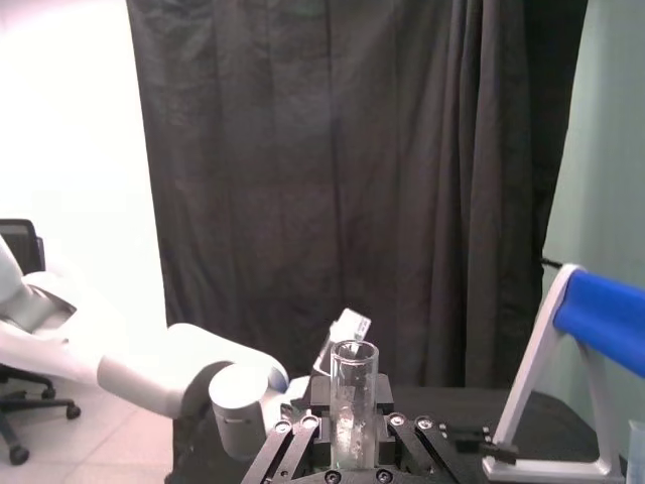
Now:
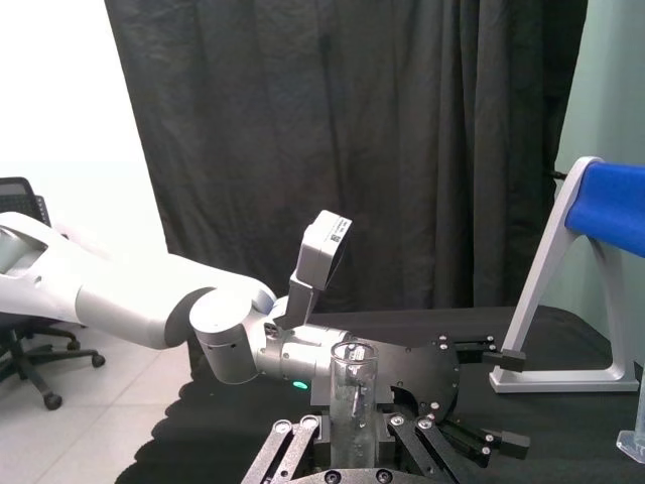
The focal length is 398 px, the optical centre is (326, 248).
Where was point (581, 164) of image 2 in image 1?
[566, 272]
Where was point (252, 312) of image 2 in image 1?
[268, 390]
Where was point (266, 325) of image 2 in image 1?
[283, 405]
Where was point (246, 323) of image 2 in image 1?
[262, 400]
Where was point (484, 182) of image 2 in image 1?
[477, 266]
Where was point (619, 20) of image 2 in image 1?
[595, 131]
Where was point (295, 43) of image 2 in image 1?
[308, 123]
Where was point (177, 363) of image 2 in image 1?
[157, 421]
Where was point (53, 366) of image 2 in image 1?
[25, 415]
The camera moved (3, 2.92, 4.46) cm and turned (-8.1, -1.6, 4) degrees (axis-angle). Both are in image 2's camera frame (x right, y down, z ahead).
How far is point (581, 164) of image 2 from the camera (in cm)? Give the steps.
Same point in image 1: (566, 272)
Lens distortion: small
With the camera's turn undone = (566, 272) rotated by (8.1, 1.6, -4) degrees = (582, 198)
Parallax in y = 198 - 164 = 34 px
Pixels from centre = 198 - 248 = -50 px
Depth = (focal length * move down - pixels from centre * move ahead) / parallax = (398 * 2.92 - (-50) * 4.46) / 34 = (1162.16 - (-223)) / 34 = 1385.16 / 34 = 40.7 cm
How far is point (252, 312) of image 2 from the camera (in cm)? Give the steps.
Same point in image 1: (268, 390)
Lens distortion: small
With the camera's turn undone = (268, 390) rotated by (8.1, 1.6, -4) degrees = (289, 332)
Parallax in x = 289 - 252 = 37 px
Pixels from centre = 289 - 326 = -37 px
Depth = (focal length * move right - pixels from centre * move ahead) / parallax = (398 * 3 - (-37) * 4.46) / 37 = (1194 - (-165.02)) / 37 = 1359.02 / 37 = 36.7 cm
